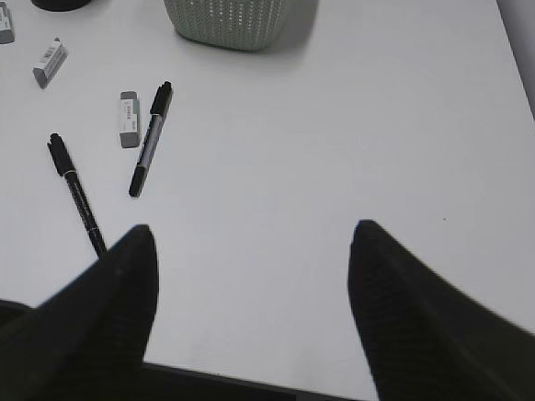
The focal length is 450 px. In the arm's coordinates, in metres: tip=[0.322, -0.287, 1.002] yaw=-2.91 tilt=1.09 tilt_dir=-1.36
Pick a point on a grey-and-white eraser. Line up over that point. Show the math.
Grey-and-white eraser: at (129, 130)
Where the gripper would land: below the image
Offset right in the image ≈ -0.103 m
Offset up in the image ≈ 0.230 m
Image right, in the arm's axes = (cos(yaw), sin(yaw)) = (cos(-2.91), sin(-2.91)) = (-0.973, -0.230)
Image up, in the arm's axes = (-sin(yaw), cos(yaw)) = (0.230, -0.973)
Move = offset right × image right + offset up × image up = -0.103 × (-0.973, -0.230) + 0.230 × (0.230, -0.973) = (0.153, -0.200) m
Goal = tip + move = (0.322, -0.287) + (0.153, -0.200) = (0.475, -0.487) m
Distance to move = √(0.153² + (-0.200)²) = 0.252 m
Lined up before the move (within 0.02 m)? 0.252 ≥ 0.02, so no
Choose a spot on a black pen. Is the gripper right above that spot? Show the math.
Black pen: at (62, 159)
Where the gripper would land: below the image
Offset right in the image ≈ -0.154 m
Offset up in the image ≈ 0.195 m
Image right, in the arm's axes = (cos(yaw), sin(yaw)) = (cos(-2.91), sin(-2.91)) = (-0.973, -0.230)
Image up, in the arm's axes = (-sin(yaw), cos(yaw)) = (0.230, -0.973)
Move = offset right × image right + offset up × image up = -0.154 × (-0.973, -0.230) + 0.195 × (0.230, -0.973) = (0.195, -0.154) m
Goal = tip + move = (0.322, -0.287) + (0.195, -0.154) = (0.517, -0.441) m
Distance to move = √(0.195² + (-0.154)²) = 0.248 m
Lined up (within 0.02 m)? 0.248 ≥ 0.02, so no
